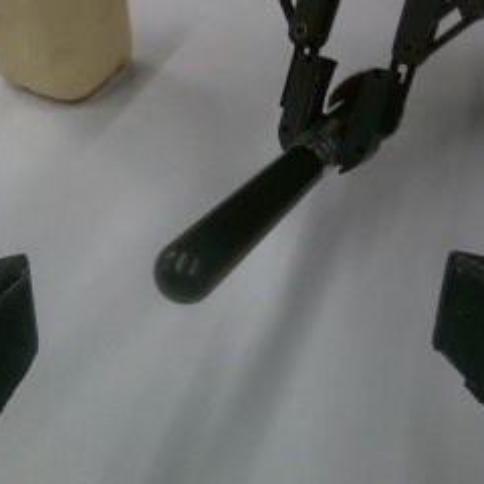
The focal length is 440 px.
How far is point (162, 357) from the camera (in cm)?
19.3
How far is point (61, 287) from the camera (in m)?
0.214
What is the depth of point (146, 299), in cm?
21.1
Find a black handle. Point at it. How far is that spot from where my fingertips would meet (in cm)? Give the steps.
Where the fingertips would meet: at (229, 271), depth ≈ 11.4 cm
Black handle: at (208, 251), depth ≈ 11.1 cm
Ahead = object depth - fingertip depth = 11.1 - 11.4 = -0.3 cm
Right of the fingertips ≈ -0.5 cm
Down from the fingertips ≈ -0.5 cm
Straight-line distance = √(ahead² + right² + down²) = √((-0.3)² + (-0.5)² + (-0.5)²) = 0.8 cm
